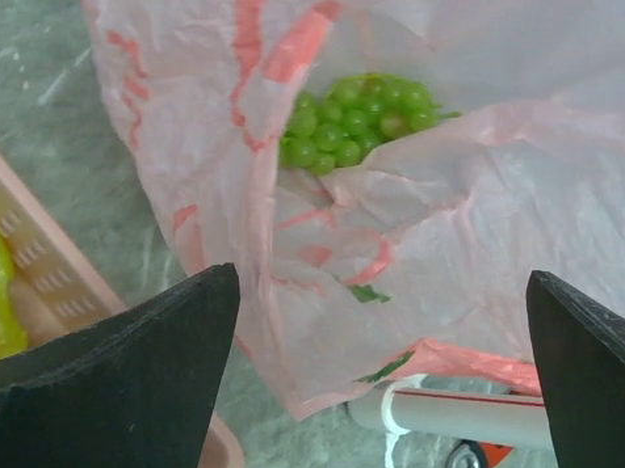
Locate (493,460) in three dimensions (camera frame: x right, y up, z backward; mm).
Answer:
(145, -183, -443)

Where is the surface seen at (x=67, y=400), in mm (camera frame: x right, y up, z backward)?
(-32, -22, -81)

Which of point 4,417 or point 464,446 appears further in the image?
point 464,446

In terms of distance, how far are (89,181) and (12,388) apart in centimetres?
27.4

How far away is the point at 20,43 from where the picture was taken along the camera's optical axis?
1.047 feet

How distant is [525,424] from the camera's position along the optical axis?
0.271 metres

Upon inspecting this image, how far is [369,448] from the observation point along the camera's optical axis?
398 millimetres

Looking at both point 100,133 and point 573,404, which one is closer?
point 573,404

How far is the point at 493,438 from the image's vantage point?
0.291 meters

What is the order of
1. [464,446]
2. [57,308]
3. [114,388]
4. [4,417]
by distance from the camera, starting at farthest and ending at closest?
[464,446] → [57,308] → [114,388] → [4,417]

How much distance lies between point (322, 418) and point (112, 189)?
0.194 metres

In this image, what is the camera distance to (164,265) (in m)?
0.342

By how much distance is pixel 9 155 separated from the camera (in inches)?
12.22

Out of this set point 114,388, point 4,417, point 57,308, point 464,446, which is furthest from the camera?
point 464,446

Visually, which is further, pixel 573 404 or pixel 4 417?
pixel 573 404

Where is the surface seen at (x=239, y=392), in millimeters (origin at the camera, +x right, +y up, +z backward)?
(-42, -96, -356)

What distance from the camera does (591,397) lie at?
92mm

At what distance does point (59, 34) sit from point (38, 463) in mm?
306

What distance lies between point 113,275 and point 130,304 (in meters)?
0.018

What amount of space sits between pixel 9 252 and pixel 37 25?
13.0 centimetres

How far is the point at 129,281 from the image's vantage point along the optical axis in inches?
13.06

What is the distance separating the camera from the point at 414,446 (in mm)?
419

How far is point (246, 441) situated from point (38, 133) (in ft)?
0.682
